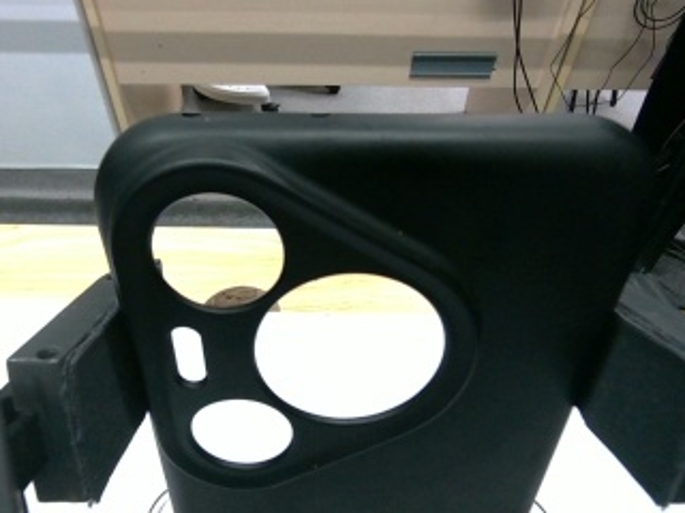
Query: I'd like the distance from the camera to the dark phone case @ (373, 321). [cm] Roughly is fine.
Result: 26 centimeters
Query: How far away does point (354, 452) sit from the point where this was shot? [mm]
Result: 83 millimeters
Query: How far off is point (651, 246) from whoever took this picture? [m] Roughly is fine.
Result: 1.19 meters
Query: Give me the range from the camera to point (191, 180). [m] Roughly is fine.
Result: 0.06 meters
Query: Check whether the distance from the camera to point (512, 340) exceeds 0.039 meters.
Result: yes
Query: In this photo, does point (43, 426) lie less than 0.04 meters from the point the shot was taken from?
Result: no
